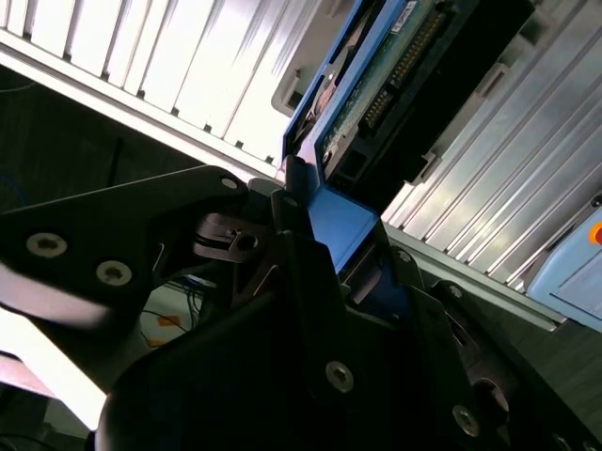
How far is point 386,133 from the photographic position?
13.1 cm

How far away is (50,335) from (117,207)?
0.099 ft

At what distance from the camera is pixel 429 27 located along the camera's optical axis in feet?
0.386

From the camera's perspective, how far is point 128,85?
15.87 inches

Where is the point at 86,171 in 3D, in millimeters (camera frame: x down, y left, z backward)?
(-184, 759, -1308)

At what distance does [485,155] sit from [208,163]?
1.107 ft

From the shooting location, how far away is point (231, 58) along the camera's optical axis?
39.3 centimetres

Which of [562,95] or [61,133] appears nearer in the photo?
[562,95]

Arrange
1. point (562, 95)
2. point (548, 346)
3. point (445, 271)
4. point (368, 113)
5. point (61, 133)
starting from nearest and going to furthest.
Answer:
point (368, 113) → point (562, 95) → point (445, 271) → point (61, 133) → point (548, 346)

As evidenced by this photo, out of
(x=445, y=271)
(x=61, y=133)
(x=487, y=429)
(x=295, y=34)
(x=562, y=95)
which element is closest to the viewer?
(x=487, y=429)

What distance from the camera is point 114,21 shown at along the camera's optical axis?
1.223 feet

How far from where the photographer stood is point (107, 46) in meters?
0.385

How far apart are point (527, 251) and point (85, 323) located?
1.912 ft

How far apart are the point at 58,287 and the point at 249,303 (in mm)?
36

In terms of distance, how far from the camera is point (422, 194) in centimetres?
47.7

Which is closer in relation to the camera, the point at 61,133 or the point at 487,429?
the point at 487,429

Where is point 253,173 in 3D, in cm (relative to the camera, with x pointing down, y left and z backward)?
(-6.2, 5.8, -45.9)

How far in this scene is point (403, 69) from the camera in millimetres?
124

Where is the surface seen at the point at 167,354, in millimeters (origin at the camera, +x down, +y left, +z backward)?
(22, 22, -62)

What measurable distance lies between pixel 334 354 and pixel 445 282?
0.072 meters

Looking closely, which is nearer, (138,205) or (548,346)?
(138,205)

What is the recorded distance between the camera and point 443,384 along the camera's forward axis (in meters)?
0.076
